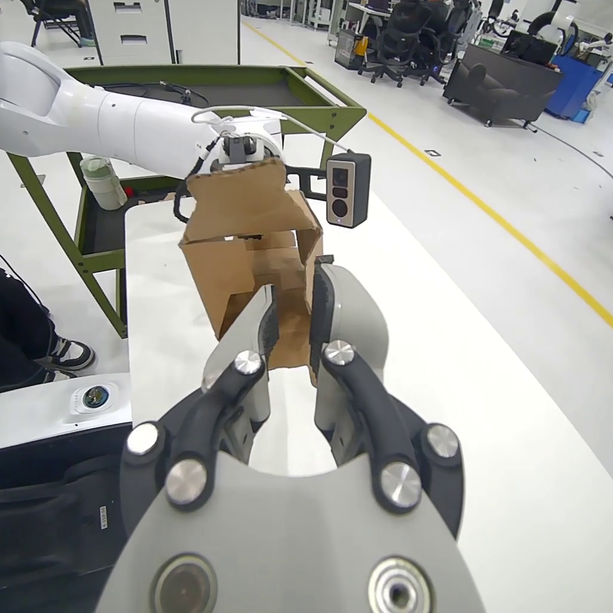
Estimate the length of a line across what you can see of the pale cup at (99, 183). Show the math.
Real size ≈ 8.3 cm
Edges: (89, 189), (116, 176)
Size in pixels = sqrt((116 - 89)^2 + (189 - 176)^2) = 30 px
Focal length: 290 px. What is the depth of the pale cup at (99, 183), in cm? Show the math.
Depth = focal length * real size / size in pixels = 290 * 8.3 / 30 = 80.2 cm
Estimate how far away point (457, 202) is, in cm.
200.3
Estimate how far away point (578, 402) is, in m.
1.12
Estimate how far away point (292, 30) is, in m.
5.01
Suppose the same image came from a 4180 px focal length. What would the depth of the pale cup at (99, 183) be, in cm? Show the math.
Depth = focal length * real size / size in pixels = 4180 * 8.3 / 30 = 1156.5 cm
